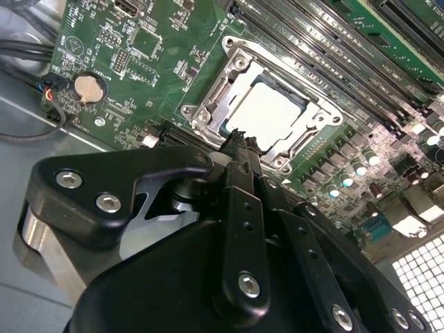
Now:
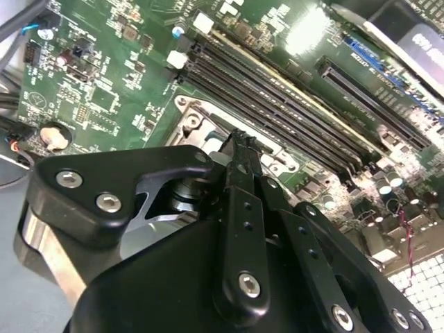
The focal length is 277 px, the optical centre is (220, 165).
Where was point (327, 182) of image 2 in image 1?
[371, 136]
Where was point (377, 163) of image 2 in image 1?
[429, 107]
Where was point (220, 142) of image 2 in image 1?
[267, 88]
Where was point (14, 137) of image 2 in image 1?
[48, 85]
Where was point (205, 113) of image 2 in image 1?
[253, 54]
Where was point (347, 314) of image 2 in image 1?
on the gripper
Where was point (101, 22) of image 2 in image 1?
out of view
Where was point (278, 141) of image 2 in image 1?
[324, 89]
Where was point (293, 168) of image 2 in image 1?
[338, 120]
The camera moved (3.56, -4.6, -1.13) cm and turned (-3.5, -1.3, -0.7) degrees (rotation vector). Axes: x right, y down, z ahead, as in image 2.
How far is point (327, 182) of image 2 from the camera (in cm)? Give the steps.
In image 1: (371, 136)
Lens distortion: small
Without the rotation = (371, 136) rotated by (3.5, 1.3, 0.7) degrees = (381, 120)
Shift in y = 120 - 182 = -62 px
Pixels from centre = 120 - 165 = -45 px
Depth = (focal length · move down - pixels from centre · move ahead) / shift = (277 · (-4.6) - (-45) · (-1.13)) / (-62) = (-1274.2 - 50.85) / (-62) = -1325.05 / (-62) = 21.4 cm
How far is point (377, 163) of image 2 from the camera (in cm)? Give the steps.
In image 1: (429, 107)
Lens distortion: small
Without the rotation = (429, 107) rotated by (3.5, 1.3, 0.7) degrees = (443, 91)
Shift in y = 91 - 163 = -72 px
Pixels from centre = 91 - 165 = -74 px
Depth = (focal length · move down - pixels from centre · move ahead) / shift = (277 · (-4.6) - (-74) · (-1.13)) / (-72) = (-1274.2 - 83.62) / (-72) = -1357.82 / (-72) = 18.9 cm
